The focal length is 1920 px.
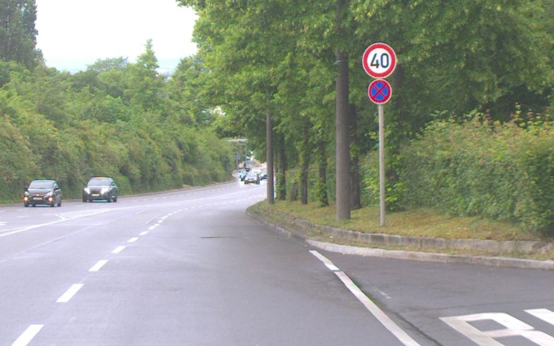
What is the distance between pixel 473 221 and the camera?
31.1 m

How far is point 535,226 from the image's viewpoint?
1045 inches

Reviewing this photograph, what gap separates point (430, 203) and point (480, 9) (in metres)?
4.69

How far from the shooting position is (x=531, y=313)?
61.0 ft

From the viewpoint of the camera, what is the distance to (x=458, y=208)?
1305 inches

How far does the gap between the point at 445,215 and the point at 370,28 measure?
146 inches

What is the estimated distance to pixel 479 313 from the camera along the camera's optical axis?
18.9 m

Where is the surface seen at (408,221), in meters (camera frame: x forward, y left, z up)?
(34.42, -2.35, -0.86)

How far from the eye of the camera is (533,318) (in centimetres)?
1771

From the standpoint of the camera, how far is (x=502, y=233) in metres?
27.6

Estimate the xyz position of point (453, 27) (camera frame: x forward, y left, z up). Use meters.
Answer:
(34.55, -3.16, 2.58)

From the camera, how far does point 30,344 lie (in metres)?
15.8

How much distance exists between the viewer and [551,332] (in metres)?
16.6

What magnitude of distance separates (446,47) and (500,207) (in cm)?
619

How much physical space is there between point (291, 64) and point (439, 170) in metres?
14.7

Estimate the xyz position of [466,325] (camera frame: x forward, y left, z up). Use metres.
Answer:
(17.82, -1.75, -1.40)
